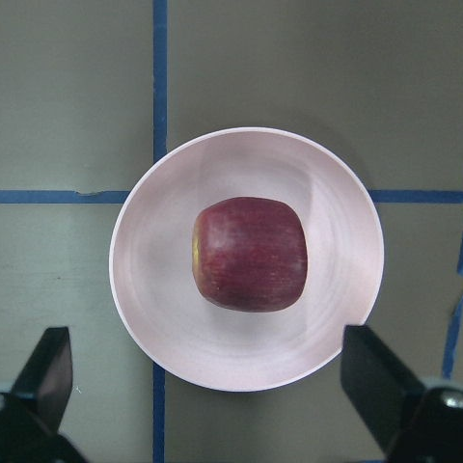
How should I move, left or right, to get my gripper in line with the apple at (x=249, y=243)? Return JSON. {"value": "right"}
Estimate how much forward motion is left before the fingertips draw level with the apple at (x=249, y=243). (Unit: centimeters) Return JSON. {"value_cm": 11.1}
